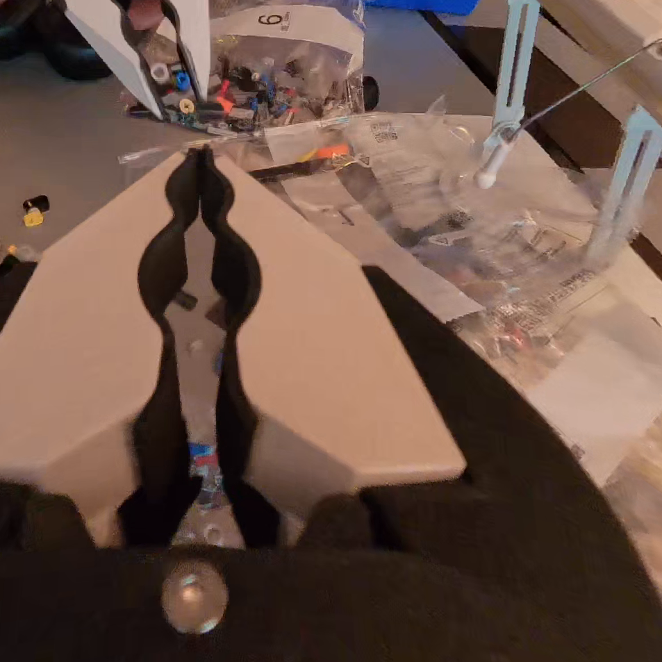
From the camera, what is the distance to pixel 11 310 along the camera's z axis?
7.6 cm

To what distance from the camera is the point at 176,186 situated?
0.357ft

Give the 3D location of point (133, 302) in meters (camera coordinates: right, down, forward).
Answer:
(-0.030, -0.004, 0.082)

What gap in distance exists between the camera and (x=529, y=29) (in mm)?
400

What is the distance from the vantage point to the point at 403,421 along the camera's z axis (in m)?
0.077

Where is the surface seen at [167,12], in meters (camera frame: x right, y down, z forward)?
(-0.071, -0.141, 0.218)

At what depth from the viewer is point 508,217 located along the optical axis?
0.374 metres

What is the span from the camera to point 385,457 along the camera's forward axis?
0.073m

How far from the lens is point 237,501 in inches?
10.03

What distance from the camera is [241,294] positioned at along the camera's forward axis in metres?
0.102

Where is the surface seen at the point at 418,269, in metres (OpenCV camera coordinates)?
(0.044, -0.037, 0.326)

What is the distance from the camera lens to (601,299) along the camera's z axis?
0.362 metres
